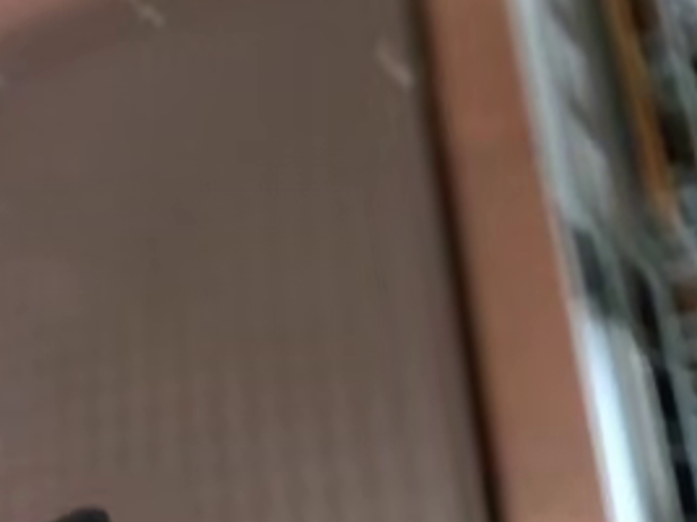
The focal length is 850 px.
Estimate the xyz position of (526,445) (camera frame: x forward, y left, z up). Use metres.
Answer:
(0.322, -0.070, -0.072)

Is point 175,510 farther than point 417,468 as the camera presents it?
Yes

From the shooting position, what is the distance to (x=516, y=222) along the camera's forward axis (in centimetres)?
34.9

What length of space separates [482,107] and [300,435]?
16.3 centimetres

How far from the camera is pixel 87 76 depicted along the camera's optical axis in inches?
19.65

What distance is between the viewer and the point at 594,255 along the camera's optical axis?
0.242m

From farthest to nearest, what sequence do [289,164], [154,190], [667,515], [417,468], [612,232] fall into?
[154,190], [289,164], [417,468], [612,232], [667,515]

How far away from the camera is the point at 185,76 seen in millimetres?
462

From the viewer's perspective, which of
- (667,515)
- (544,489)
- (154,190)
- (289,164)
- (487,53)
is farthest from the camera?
(154,190)

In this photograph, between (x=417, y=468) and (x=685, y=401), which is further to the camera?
(x=417, y=468)

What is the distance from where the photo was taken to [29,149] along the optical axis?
0.505 meters

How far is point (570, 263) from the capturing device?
0.234 m

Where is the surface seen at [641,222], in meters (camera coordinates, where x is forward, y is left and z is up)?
(0.285, -0.103, 0.014)

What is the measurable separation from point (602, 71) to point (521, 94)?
0.206 feet

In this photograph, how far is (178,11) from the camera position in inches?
18.79

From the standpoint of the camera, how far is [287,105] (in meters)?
0.424

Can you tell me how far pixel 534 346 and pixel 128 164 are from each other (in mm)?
243

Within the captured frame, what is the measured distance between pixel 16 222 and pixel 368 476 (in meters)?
0.255

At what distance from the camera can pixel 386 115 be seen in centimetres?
39.3

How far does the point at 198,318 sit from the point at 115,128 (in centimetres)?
12.4

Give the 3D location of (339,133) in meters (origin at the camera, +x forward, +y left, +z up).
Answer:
(0.404, 0.002, 0.059)

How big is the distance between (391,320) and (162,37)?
21.6 centimetres

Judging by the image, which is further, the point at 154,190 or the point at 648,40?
the point at 154,190
